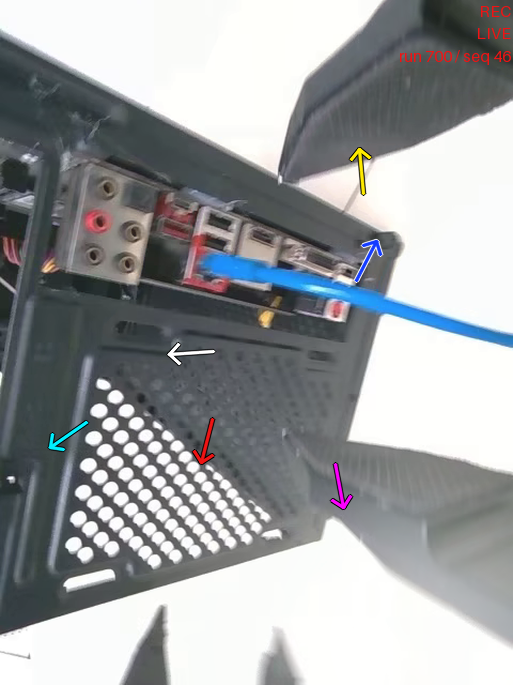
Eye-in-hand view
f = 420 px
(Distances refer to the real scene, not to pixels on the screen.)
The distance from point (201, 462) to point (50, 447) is 0.065 metres.
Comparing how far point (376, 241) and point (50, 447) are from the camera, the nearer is point (50, 447).
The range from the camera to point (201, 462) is 0.186 metres.
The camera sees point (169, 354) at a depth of 0.163 metres.
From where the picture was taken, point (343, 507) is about 0.071 metres away.
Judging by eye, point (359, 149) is 0.088 metres from the camera.
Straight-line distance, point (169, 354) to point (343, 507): 0.107 metres.
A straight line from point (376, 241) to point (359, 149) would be 0.159 metres long.
